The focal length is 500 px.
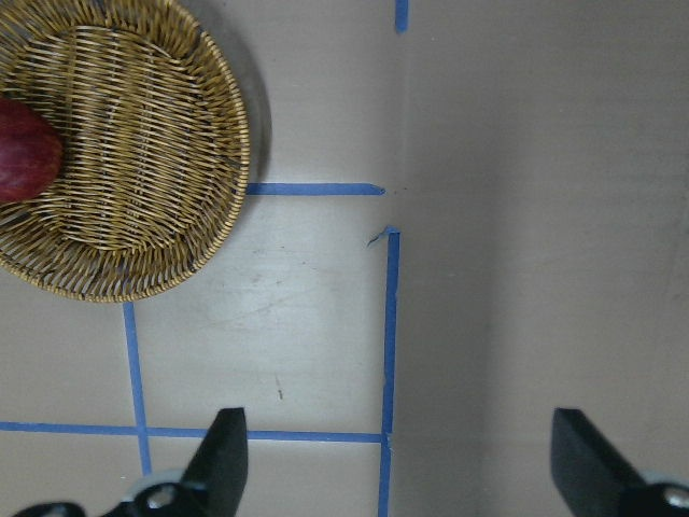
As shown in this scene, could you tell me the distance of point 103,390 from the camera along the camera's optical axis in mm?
467

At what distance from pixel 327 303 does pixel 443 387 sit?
0.132 meters

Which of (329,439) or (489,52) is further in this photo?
(329,439)

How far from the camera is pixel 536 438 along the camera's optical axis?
0.468 m

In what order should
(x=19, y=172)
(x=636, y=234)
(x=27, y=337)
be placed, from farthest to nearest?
(x=27, y=337)
(x=636, y=234)
(x=19, y=172)

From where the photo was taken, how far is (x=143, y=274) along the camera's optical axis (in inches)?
16.18

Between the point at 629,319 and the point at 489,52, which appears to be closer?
the point at 489,52

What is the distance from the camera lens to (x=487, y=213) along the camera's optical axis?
16.38 inches

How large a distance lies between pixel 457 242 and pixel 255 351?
20.4 cm

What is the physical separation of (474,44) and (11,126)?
347 millimetres

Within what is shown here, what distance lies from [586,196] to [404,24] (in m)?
0.202

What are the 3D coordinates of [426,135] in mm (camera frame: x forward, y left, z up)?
(401, -62, 99)

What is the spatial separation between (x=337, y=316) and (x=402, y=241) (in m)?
0.088

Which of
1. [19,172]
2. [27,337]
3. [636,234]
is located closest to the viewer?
[19,172]

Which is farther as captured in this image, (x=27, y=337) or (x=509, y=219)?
(x=27, y=337)

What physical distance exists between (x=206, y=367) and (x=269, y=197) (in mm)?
170

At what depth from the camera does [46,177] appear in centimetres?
38.4

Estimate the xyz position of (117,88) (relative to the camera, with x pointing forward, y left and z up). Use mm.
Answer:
(390, 182, 132)

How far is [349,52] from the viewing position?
387 millimetres

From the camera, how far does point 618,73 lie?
386mm

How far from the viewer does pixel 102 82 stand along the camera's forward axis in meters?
0.389

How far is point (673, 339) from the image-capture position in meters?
0.441

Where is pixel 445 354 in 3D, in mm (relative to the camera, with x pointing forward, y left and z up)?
(449, -86, -88)
